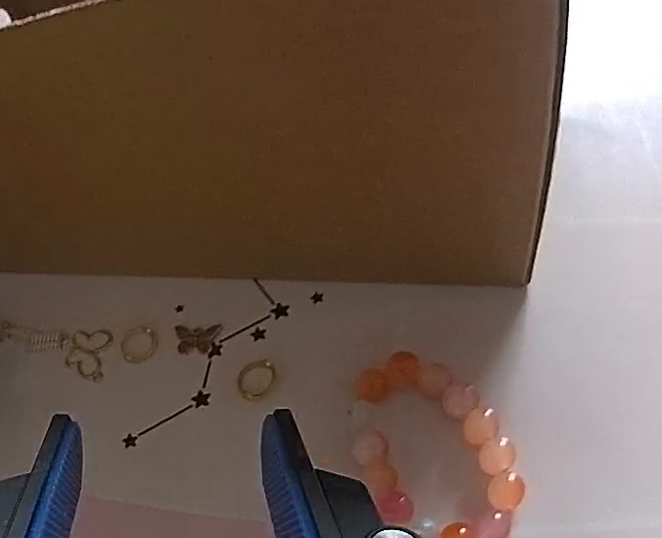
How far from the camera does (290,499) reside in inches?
3.66

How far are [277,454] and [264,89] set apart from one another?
72 mm

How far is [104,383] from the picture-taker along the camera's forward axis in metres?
0.179

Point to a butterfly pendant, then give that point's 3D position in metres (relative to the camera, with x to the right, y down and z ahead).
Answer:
(199, 338), at (-0.041, 0.022, 0.183)

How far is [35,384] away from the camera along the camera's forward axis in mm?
183

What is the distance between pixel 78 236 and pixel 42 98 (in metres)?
0.066

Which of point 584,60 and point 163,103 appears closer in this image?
point 163,103

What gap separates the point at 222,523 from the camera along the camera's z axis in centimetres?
14.9

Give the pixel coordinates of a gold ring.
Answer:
(257, 377)

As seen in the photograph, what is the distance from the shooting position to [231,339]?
18.2 centimetres

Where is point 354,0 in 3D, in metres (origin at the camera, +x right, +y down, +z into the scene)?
(0.006, -0.047, 0.100)

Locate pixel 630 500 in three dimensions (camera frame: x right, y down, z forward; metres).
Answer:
(0.082, 0.057, 0.136)

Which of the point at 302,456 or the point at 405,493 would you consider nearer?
the point at 302,456

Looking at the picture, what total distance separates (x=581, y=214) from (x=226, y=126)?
12.1cm

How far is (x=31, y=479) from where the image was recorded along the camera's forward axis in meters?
0.086

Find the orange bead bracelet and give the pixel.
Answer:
(451, 455)

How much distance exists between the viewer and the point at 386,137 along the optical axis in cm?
13.0

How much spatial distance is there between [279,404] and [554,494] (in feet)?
0.266

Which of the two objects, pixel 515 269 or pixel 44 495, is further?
pixel 515 269

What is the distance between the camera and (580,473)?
142mm
